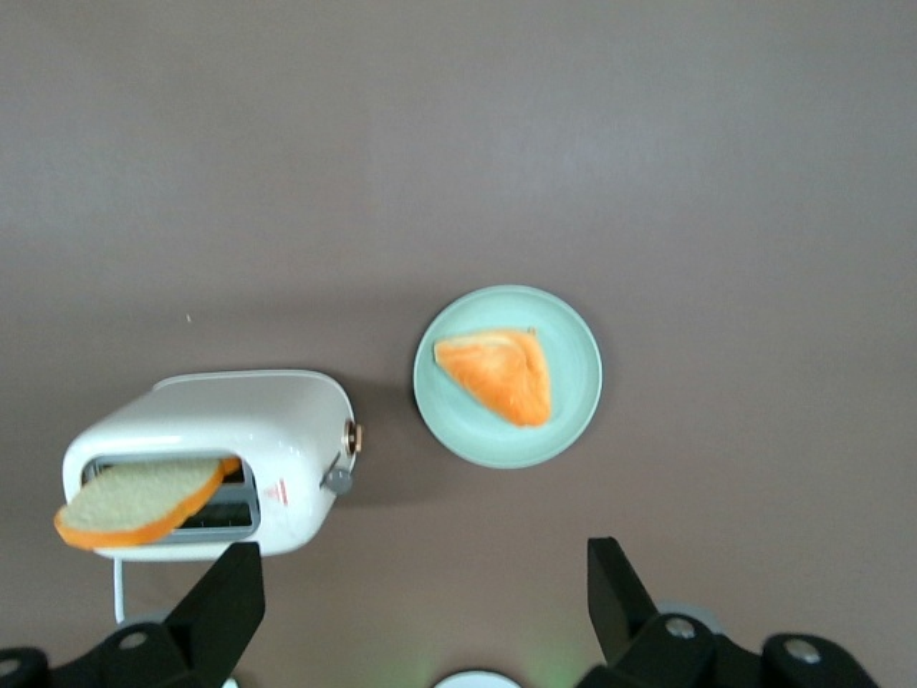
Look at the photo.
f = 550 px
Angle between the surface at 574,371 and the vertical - 82°
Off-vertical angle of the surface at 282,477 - 86°
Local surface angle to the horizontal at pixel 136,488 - 82°
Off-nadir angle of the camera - 13°
